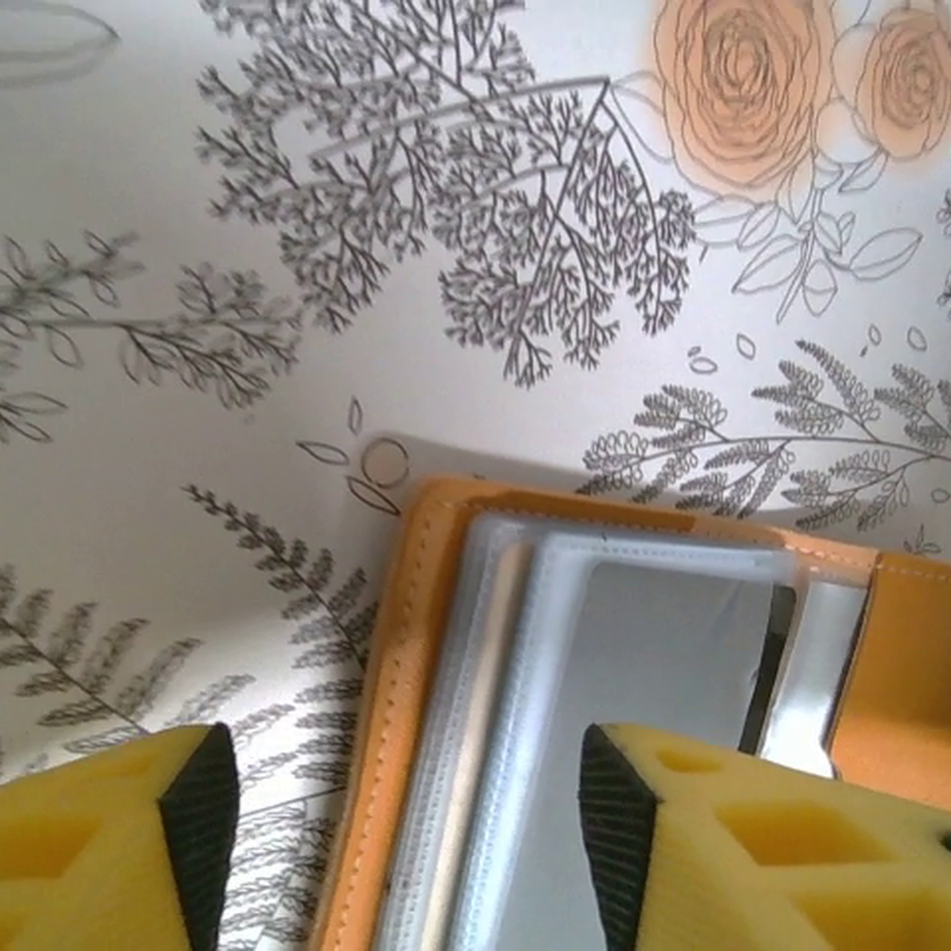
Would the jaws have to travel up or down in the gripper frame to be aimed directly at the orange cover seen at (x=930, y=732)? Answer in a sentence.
Move the gripper down.
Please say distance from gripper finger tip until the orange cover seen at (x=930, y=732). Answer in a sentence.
Distance is 11.8 cm.
